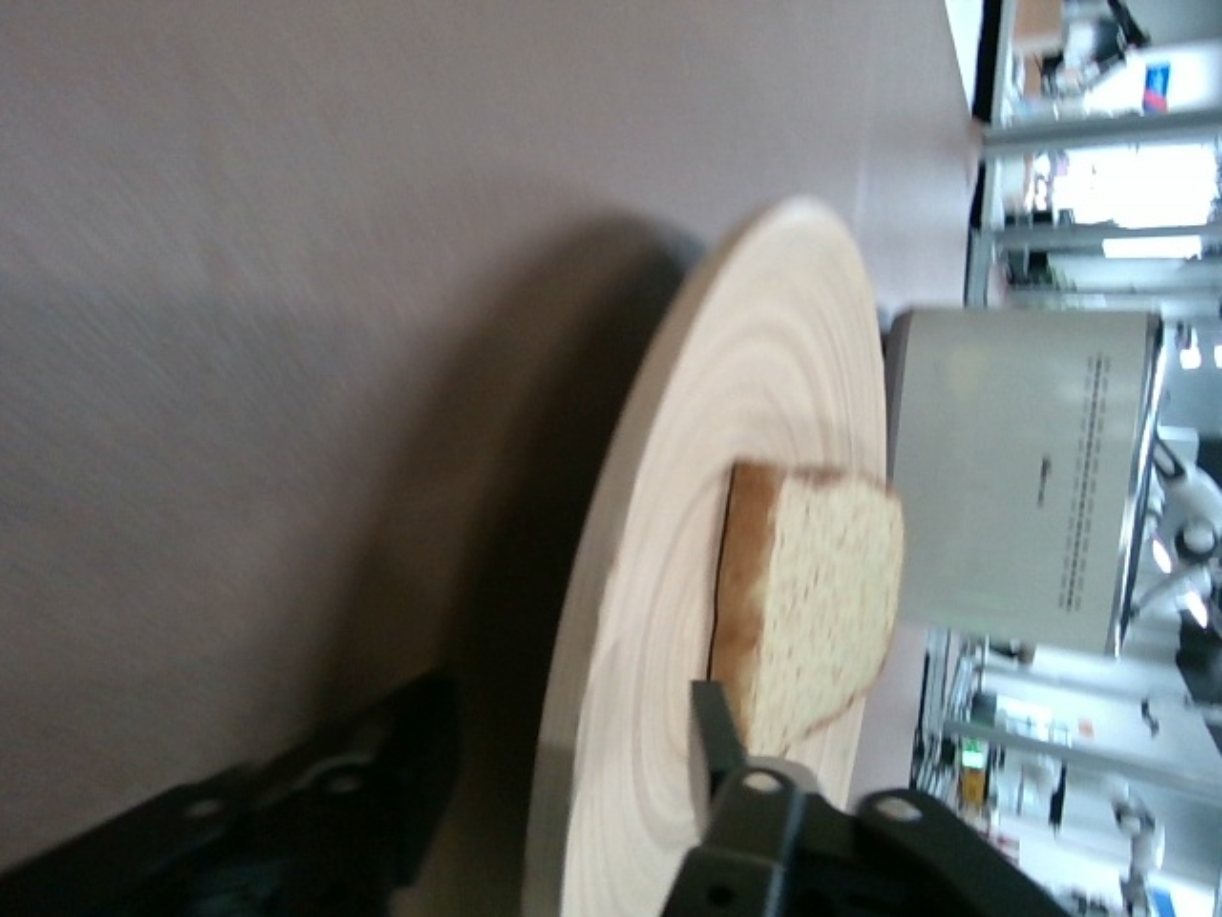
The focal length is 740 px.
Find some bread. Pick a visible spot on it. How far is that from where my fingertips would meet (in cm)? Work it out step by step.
Where the fingertips would meet: pixel (570, 746), depth ≈ 16.4 cm
Bread: pixel (812, 539), depth ≈ 28.3 cm
Ahead = object depth − fingertip depth = 28.3 − 16.4 = 11.9 cm
Right of the fingertips ≈ 8.5 cm
Down from the fingertips ≈ -3.4 cm
Straight-line distance = √(ahead² + right² + down²) = √(11.9² + 8.5² + (-3.4)²) = 15.0 cm
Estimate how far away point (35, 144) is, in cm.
8.2
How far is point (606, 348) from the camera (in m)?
0.197
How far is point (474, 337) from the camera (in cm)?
15.0
